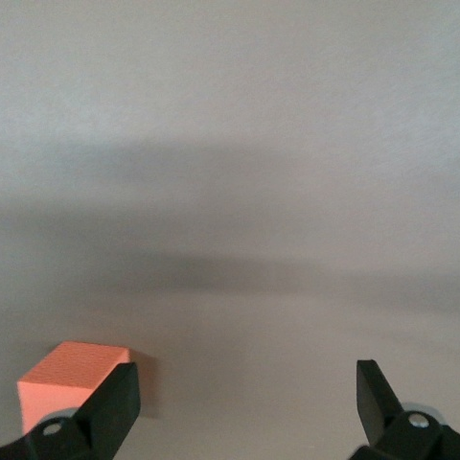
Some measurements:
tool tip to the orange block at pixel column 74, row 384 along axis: 10.6 centimeters
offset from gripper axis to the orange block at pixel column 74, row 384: left: 13.7 centimeters, down: 6.8 centimeters
